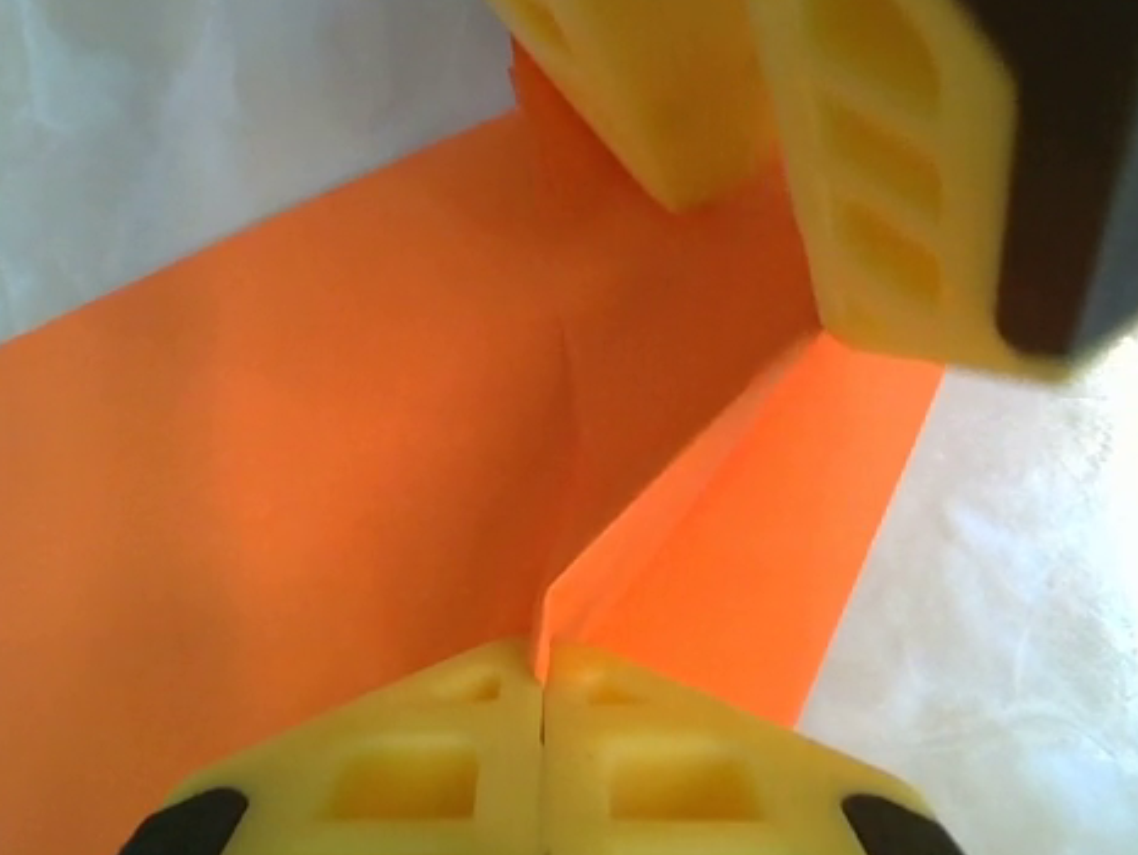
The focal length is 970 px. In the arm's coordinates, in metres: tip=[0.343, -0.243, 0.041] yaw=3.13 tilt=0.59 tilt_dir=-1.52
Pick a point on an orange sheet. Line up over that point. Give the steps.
Orange sheet: pixel (306, 462)
Where the gripper would land: (553, 656)
Gap right in the picture ≈ -0.031 m
Gap up in the picture ≈ 0.023 m
Picture right, in the arm's axes = (cos(yaw), sin(yaw)) = (cos(3.13), sin(3.13)) = (-1.000, 0.012)
Picture up, in the arm's axes = (-sin(yaw), cos(yaw)) = (-0.012, -1.000)
Move = gap right · picture right + gap up · picture up = -0.031 · (-1.000, 0.012) + 0.023 · (-0.012, -1.000) = (0.031, -0.023) m
New position = tip + move = (0.343, -0.243) + (0.031, -0.023) = (0.374, -0.266) m
Length of the move = √(0.031² + (-0.023)²) = 0.039 m
Lined up before moving (within 0.02 m)? 0.039 ≥ 0.02, so no
